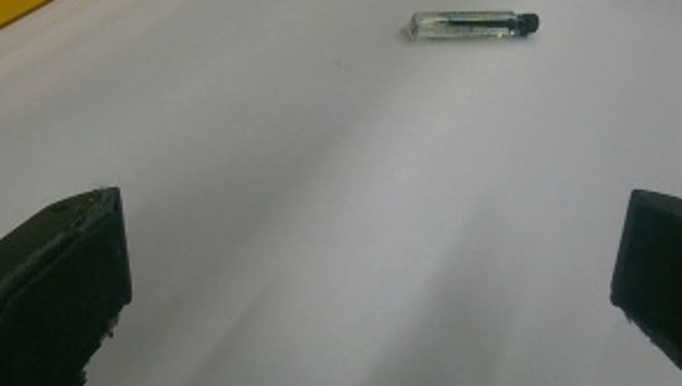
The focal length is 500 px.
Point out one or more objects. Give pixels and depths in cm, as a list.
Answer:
- vial (472, 26): 19.6 cm

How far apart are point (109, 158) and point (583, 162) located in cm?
15.7

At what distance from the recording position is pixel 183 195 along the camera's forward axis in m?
0.149

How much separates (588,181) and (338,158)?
8.5 cm

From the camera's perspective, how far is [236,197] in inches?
5.94

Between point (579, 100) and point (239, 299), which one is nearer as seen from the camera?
point (239, 299)

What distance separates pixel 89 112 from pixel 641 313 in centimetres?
15.9

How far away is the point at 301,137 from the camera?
0.166m

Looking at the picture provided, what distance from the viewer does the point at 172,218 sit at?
145 millimetres

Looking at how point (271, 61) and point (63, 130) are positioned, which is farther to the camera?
point (271, 61)

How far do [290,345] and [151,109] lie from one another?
0.090m

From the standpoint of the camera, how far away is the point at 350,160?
0.537 feet

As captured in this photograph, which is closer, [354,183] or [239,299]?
[239,299]

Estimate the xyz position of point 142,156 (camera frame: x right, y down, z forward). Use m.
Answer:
(-0.062, -0.012, 0.154)

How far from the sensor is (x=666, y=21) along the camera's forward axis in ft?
0.742

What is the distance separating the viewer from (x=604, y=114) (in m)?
0.189

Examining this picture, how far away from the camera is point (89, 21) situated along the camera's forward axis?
18.1 centimetres

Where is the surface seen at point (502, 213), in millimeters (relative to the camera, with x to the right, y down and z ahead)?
(51, 6, 160)
